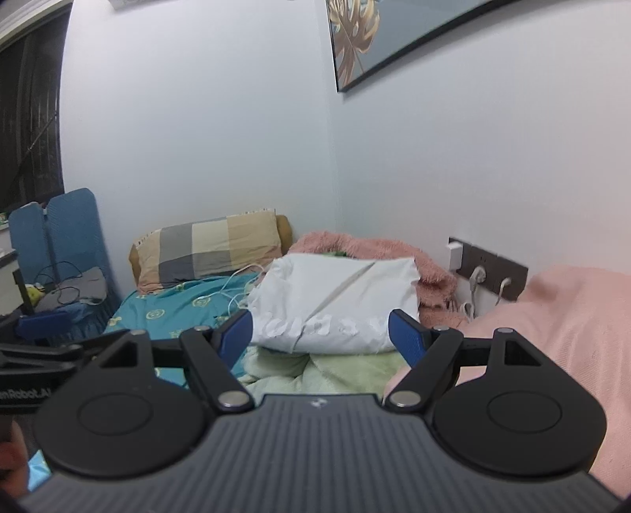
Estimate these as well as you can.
Input: I want to know how far the spot at pixel [506, 269] is from the camera.
Output: approx. 509 millimeters
Input: If I'm looking through this camera, how far away is the spot at pixel [467, 73]?
Output: approx. 498 millimeters
Input: Is the spot at pixel [411, 85] nearer to the point the photo was taken from than the spot at pixel [503, 127]? Write 1 for yes and 0 for no.
Output: 0
Input: Give me the depth of the spot at pixel [454, 51].
Output: approx. 510 millimeters
Input: Distance, the spot at pixel [226, 209] to the spot at pixel [467, 73]?
Output: approx. 1268 millimeters
Input: Which object lies further away from the lens, the spot at pixel [226, 209] or the spot at pixel [493, 30]?
Output: the spot at pixel [226, 209]
Input: Compute the norm of the vector from the spot at pixel [493, 30] to the spot at pixel [411, 85].
Output: approx. 337 millimeters
Input: How far is the spot at pixel [503, 127] away from the spot at pixel [506, 269]?
Output: approx. 283 millimeters
